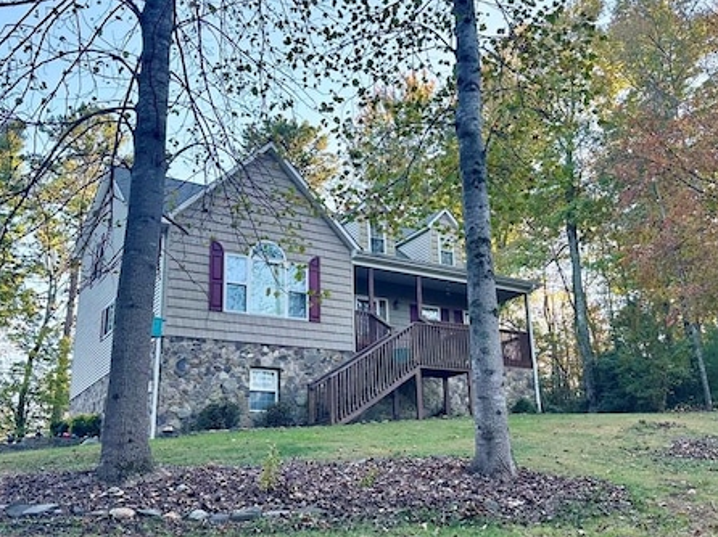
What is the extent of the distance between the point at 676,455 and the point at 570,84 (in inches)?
193

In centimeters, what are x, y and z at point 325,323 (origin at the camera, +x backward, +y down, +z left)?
(-1503, 128, 75)

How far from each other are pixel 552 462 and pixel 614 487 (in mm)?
1270

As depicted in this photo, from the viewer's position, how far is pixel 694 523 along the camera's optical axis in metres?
5.22

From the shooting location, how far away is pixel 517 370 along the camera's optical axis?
59.9ft

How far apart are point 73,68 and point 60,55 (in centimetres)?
17

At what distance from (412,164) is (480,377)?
2.99 metres

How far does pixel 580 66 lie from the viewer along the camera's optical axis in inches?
287

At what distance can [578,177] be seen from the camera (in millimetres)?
20192

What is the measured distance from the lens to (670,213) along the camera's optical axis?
573 inches

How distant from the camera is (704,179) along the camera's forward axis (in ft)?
45.8

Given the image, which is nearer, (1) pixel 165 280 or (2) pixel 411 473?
(2) pixel 411 473

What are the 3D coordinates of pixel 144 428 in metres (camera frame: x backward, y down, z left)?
(-6.33, 1.55, 2.07)

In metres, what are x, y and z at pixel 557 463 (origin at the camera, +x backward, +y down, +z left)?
(-7.38, 2.24, -2.28)

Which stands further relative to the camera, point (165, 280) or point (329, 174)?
point (329, 174)

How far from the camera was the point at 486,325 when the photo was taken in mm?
6590

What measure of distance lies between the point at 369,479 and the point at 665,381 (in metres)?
15.6

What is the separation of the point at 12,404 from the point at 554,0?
21.4m

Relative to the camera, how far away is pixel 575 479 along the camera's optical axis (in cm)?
652

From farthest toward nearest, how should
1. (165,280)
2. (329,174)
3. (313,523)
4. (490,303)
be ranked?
(329,174), (165,280), (490,303), (313,523)

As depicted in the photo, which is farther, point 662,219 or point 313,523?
point 662,219

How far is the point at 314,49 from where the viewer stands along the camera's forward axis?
25.2 feet

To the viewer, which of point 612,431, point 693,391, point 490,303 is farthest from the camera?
point 693,391
